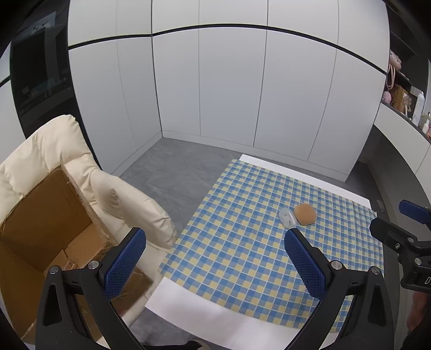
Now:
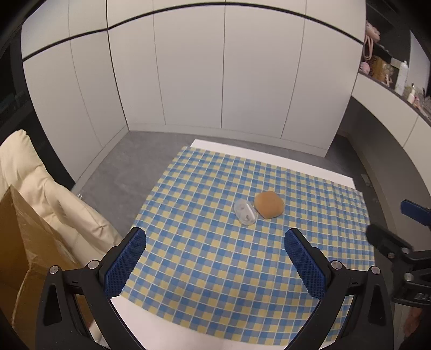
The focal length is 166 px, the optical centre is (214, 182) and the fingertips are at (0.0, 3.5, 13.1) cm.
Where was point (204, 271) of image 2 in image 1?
[255, 263]
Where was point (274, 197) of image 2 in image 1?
[309, 209]
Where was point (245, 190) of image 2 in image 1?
[286, 201]
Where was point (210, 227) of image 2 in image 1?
[260, 228]
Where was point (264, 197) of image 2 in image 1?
[302, 208]
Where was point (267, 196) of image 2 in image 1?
[304, 207]
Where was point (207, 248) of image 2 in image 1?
[258, 244]
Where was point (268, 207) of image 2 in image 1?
[305, 216]
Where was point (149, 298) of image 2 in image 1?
[203, 285]
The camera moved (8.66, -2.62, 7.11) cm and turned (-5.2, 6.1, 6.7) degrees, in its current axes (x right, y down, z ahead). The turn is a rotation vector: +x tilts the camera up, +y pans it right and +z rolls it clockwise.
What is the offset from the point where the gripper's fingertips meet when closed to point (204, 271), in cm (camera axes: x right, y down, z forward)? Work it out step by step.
Same point in image 1: (255, 263)
Lens distortion: too large to triangulate
Depth ≈ 26.0 cm
Right of the camera ≈ -1.7 cm
Down from the camera ≈ 15.7 cm
From the fingertips = (right, down, depth) − fingertips = (-1.7, 15.7, 26.0) − (0.0, 3.5, 13.1) = (-1.7, 12.2, 12.9) cm
Would the fingertips close on that exact spot? no
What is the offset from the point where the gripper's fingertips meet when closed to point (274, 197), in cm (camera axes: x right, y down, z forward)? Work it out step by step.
Same point in image 1: (309, 209)
Lens distortion: too large to triangulate
Depth ≈ 34.9 cm
Right of the camera ≈ 13.4 cm
Down from the camera ≈ 3.3 cm
From the fingertips = (right, down, depth) − fingertips = (13.4, 3.3, 34.9) − (0.0, 3.5, 13.1) = (13.4, -0.2, 21.8) cm
Would the fingertips close on that exact spot? no
